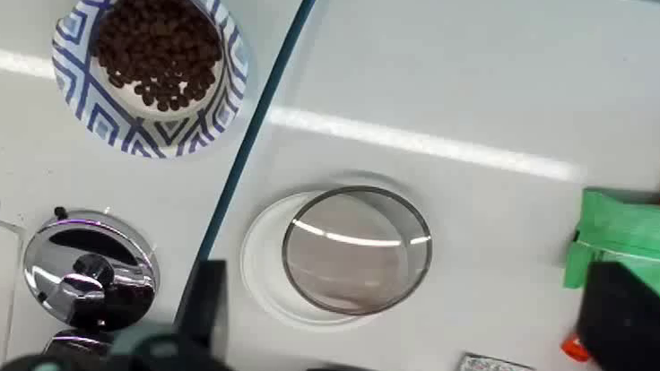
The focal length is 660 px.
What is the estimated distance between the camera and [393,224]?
0.592m

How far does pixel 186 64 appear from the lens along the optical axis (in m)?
0.529

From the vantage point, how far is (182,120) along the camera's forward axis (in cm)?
55.5

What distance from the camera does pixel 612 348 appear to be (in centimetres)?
15.0

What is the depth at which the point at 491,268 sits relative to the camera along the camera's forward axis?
61.1 cm

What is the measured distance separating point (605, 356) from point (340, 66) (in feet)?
1.354

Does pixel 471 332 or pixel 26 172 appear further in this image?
pixel 471 332

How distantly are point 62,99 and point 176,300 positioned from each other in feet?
0.716

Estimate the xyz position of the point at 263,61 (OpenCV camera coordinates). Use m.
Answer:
(-0.055, -0.100, 0.536)

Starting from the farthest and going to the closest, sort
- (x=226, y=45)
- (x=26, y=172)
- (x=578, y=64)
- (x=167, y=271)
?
(x=167, y=271)
(x=26, y=172)
(x=578, y=64)
(x=226, y=45)

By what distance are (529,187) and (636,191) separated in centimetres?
8.8

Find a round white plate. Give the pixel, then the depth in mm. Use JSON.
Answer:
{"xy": [262, 259], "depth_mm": 607}

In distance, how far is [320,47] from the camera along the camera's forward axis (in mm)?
534

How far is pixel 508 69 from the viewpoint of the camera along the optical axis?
0.539m

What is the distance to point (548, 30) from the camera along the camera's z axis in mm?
528

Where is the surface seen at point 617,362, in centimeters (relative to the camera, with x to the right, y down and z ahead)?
(6.2, 3.9, 14.7)

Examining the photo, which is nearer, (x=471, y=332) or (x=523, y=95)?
(x=523, y=95)

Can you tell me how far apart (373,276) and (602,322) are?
46.1 cm
